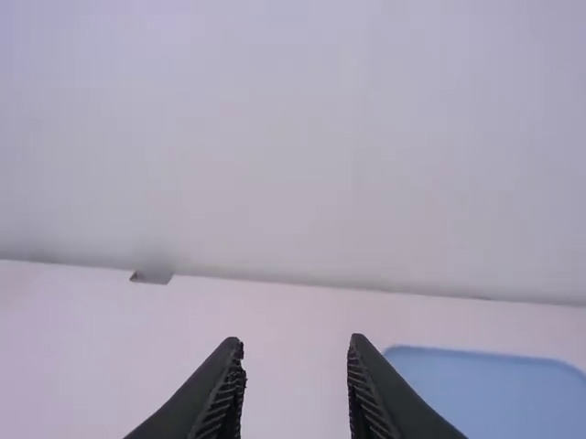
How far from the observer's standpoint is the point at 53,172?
56.7 cm

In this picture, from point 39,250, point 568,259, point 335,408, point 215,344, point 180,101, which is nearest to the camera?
point 335,408

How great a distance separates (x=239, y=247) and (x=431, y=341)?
33.1cm

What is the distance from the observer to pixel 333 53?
47.6 centimetres

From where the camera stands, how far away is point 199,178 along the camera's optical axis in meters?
0.56

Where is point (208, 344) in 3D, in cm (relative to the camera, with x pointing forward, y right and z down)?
(47.1, -11.3, 15.9)

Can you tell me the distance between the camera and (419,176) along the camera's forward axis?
0.54 m

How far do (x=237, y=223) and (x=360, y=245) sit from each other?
0.675 feet

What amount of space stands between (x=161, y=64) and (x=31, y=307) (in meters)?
0.39

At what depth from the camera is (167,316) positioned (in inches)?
20.17

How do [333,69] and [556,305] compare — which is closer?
[333,69]

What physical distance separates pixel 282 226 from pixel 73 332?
0.33m

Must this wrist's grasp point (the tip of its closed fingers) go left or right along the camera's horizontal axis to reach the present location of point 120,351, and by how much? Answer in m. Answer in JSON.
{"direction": "left", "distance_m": 0.220}

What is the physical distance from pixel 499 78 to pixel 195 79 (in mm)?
415

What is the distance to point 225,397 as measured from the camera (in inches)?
3.18

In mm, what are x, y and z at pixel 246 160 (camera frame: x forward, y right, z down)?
(544, -72, -96)

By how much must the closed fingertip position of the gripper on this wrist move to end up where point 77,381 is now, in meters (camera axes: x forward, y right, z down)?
(0.310, -0.248, 0.146)

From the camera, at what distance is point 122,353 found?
447mm

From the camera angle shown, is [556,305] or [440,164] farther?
[556,305]

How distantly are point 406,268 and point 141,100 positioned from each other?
0.49 metres

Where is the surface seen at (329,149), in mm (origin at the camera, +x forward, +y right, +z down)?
(531, 52, -110)

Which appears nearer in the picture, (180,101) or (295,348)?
(295,348)

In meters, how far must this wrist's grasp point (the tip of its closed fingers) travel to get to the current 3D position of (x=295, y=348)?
0.40

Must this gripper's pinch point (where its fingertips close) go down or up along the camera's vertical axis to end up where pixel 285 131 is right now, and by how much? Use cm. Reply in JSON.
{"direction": "up", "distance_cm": 16.9}

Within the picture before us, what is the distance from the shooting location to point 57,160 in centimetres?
55.8

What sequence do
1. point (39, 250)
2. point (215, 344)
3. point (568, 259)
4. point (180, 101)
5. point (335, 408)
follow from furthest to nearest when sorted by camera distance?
point (39, 250) > point (568, 259) > point (180, 101) > point (215, 344) > point (335, 408)

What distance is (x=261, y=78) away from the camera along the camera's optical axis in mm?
493
